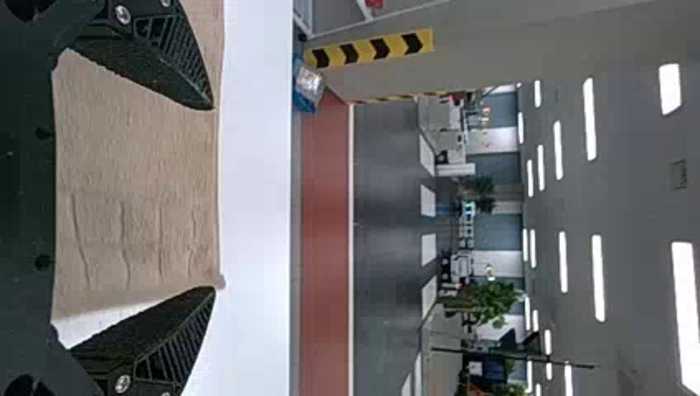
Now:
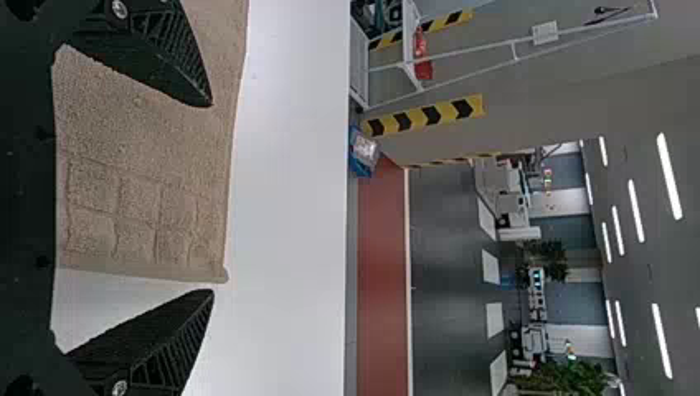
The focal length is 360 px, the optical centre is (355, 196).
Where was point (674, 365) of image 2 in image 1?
[570, 283]
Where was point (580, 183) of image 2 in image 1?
[513, 123]
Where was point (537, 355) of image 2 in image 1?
[463, 278]
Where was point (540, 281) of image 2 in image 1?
[471, 213]
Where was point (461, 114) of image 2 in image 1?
[410, 49]
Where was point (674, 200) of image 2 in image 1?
[591, 141]
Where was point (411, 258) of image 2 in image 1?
[354, 192]
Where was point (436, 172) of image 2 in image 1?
[381, 108]
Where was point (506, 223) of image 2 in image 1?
[444, 159]
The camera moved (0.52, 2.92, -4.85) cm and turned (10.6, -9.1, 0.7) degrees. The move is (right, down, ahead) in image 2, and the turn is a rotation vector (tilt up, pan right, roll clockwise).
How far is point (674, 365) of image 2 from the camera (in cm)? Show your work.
Match in image 1: (570, 283)
Lens distortion: small
Without the rotation = (570, 283) rotated by (-10.6, 9.1, -0.7) degrees = (678, 371)
Parallax in y = 371 − 365 = 6 px, too small to triangulate
Estimated depth ≈ 573.6 cm
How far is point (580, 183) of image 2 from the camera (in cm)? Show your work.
Match in image 1: (513, 123)
Lens distortion: small
Without the rotation = (513, 123) rotated by (-10.6, 9.1, -0.7) degrees = (582, 185)
Parallax in x = 582 − 580 = 2 px, too small to triangulate
Estimated depth ≈ 1099.9 cm
